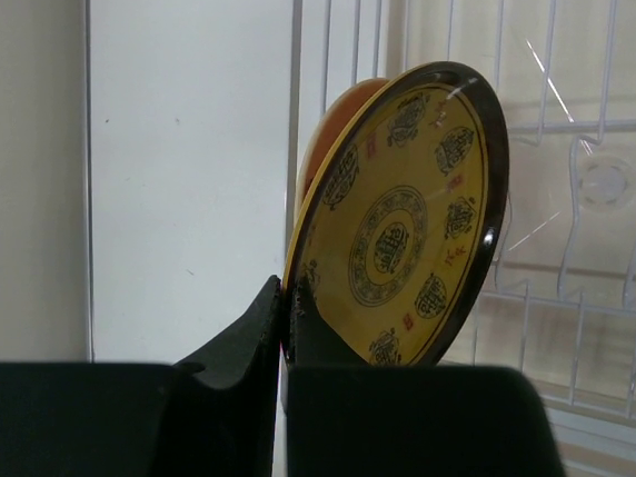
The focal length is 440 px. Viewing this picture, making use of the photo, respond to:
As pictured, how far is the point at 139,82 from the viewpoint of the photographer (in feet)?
1.655

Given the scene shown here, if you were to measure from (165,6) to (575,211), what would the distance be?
456 millimetres

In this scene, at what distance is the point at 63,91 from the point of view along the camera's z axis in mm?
578

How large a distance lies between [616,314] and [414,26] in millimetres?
245

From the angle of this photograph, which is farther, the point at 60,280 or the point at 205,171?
the point at 60,280

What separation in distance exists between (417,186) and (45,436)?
190mm

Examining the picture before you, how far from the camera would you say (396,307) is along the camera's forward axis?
214 millimetres

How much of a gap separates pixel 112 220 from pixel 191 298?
0.159 metres

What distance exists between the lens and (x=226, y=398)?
4.5cm

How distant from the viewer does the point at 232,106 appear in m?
0.441

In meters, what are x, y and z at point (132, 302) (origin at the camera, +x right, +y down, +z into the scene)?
(-0.233, 0.081, 0.541)

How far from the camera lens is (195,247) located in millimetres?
482

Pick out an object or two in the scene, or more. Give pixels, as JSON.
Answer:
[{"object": "white wire dish rack", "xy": [574, 130]}, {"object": "plain orange plate", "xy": [334, 130]}]

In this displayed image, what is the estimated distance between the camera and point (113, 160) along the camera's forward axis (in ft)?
1.763

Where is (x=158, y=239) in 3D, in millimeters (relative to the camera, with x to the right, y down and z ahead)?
(-188, 1, 509)

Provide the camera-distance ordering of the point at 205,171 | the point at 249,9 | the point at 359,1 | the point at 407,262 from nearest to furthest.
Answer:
the point at 407,262
the point at 359,1
the point at 249,9
the point at 205,171

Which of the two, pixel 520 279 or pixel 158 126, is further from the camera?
pixel 158 126

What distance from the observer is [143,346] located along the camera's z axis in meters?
0.537
